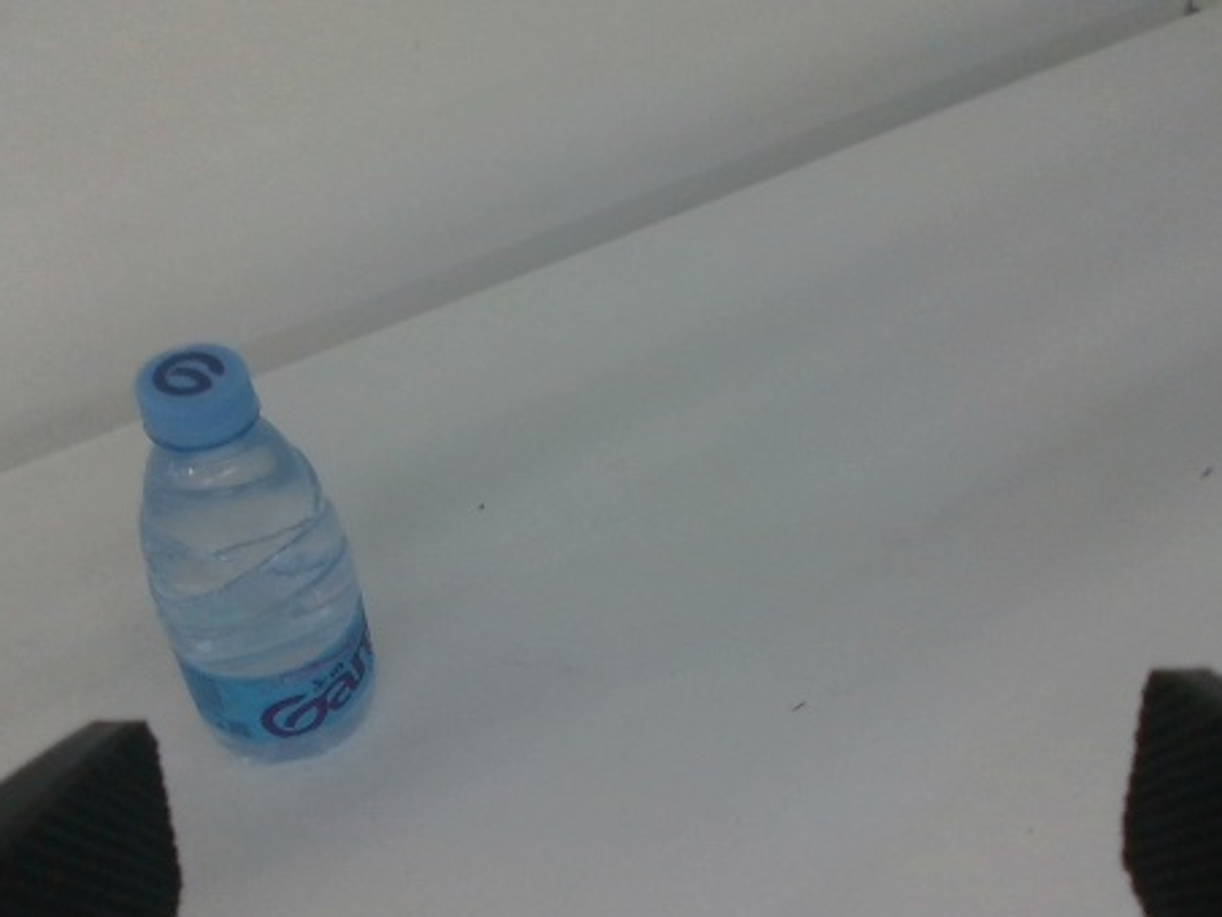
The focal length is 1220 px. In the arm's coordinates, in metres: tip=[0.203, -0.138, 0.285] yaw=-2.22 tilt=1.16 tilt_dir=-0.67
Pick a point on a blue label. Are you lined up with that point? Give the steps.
Blue label: at (263, 707)
Going straight down, the gripper lands: below the image
Error right in the image ≈ -0.113 m
Error up in the image ≈ 0.187 m
Image right, in the arm's axes = (cos(yaw), sin(yaw)) = (cos(-2.22), sin(-2.22)) = (-0.605, -0.797)
Image up, in the arm's axes = (-sin(yaw), cos(yaw)) = (0.797, -0.605)
Move = error right × image right + error up × image up = -0.113 × (-0.605, -0.797) + 0.187 × (0.797, -0.605) = (0.217, -0.023) m
Target = tip + move = (0.203, -0.138) + (0.217, -0.023) = (0.420, -0.161) m
Length of the move = √(0.217² + (-0.023)²) = 0.218 m
Lined up (within 0.02 m)? 0.218 ≥ 0.02, so no
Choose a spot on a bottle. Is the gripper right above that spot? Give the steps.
Bottle: at (252, 572)
Going straight down, the gripper lands: below the image
Error right in the image ≈ -0.106 m
Error up in the image ≈ 0.194 m
Image right, in the arm's axes = (cos(yaw), sin(yaw)) = (cos(-2.22), sin(-2.22)) = (-0.605, -0.797)
Image up, in the arm's axes = (-sin(yaw), cos(yaw)) = (0.797, -0.605)
Move = error right × image right + error up × image up = -0.106 × (-0.605, -0.797) + 0.194 × (0.797, -0.605) = (0.219, -0.033) m
Target = tip + move = (0.203, -0.138) + (0.219, -0.033) = (0.422, -0.171) m
Length of the move = √(0.219² + (-0.033)²) = 0.221 m
Lined up (within 0.02 m)? 0.221 ≥ 0.02, so no
